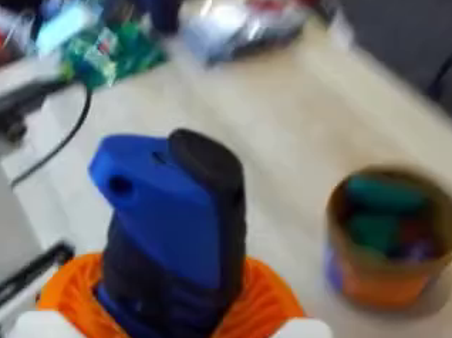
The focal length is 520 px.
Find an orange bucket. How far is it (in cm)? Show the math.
Position in the image: (397, 279)
Endpoints: (397, 166), (397, 310)
Size in pixels = 310 - 166 = 144 px
True size ~ 15.9 cm
Distance = focal length * true size / size in pixels = 520 * 15.9 / 144 = 57.4 cm
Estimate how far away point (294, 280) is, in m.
0.62
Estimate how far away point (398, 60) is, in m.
2.16
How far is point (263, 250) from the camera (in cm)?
65.5
